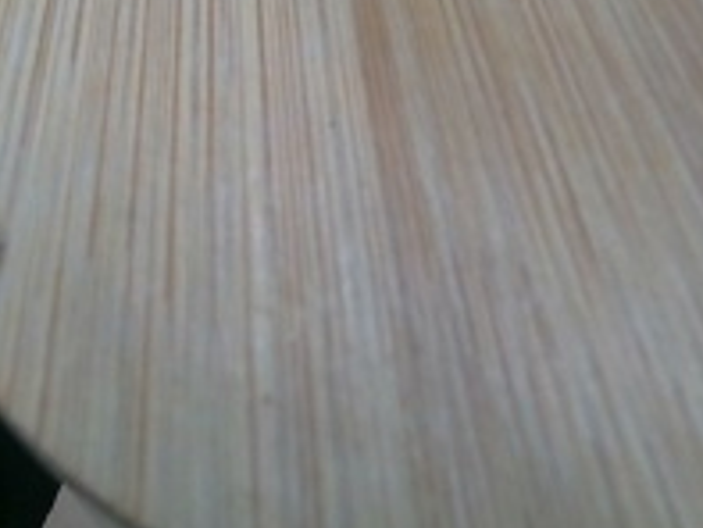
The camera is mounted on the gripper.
Q: How far apart are the surface at (1, 287) and the surface at (562, 37) in real space, point to point? Answer in inches. Digits only.
A: 1.8
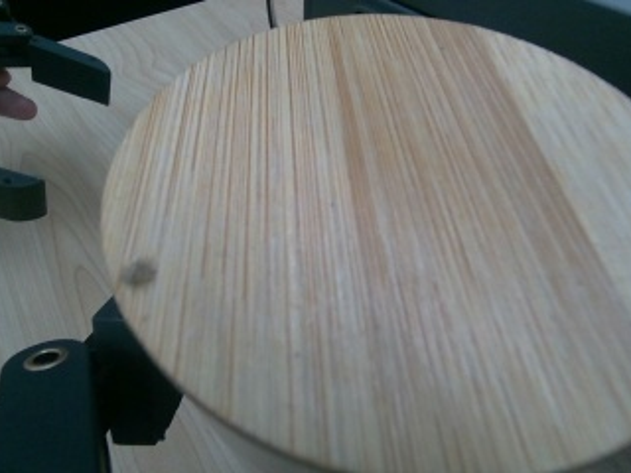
Q: How far apart are the surface at (52, 269) and the surface at (164, 158) in real space, point to point? Answer in inches. Digits only.
A: 7.8
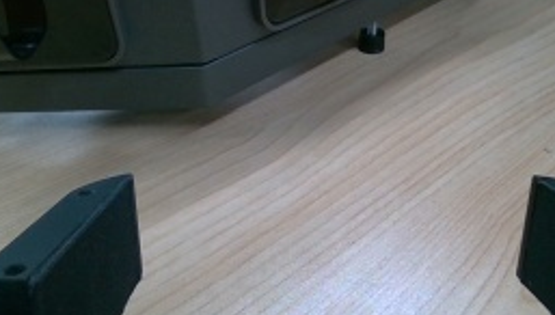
Q: How far apart are the surface at (65, 182) and the surface at (411, 100) in real space, point to point? Answer in inches. Digits only.
A: 5.5
